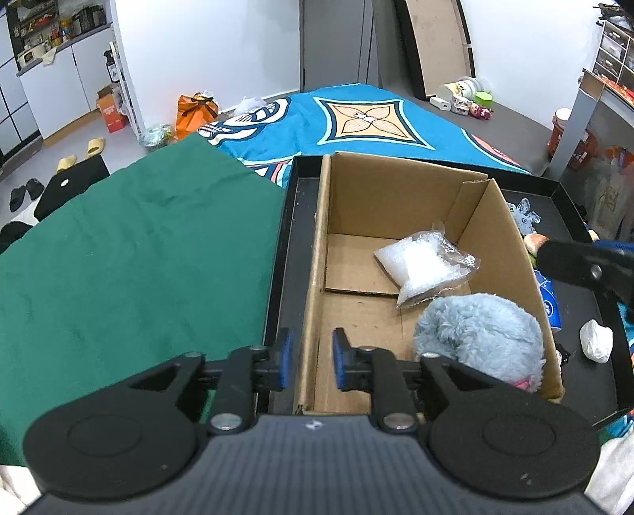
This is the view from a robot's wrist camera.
* **closer to viewer the spot at [512, 363] vs the spot at [261, 205]:** The spot at [512, 363]
* **the spot at [370, 96] distance from lens:** 55 cm
* **camera-to-spot at [277, 122] distance:** 48 cm
* **the spot at [309, 129] vs the spot at [438, 351] nearer:** The spot at [438, 351]
* **the spot at [309, 129] ↔ the spot at [261, 205] distance:** 20 cm
* **the spot at [370, 96] → the spot at [512, 363] length:** 60 cm
* **the spot at [508, 335] camera distance:** 13 cm
* **est. distance the spot at [277, 122] to the spot at [508, 335]:** 48 cm
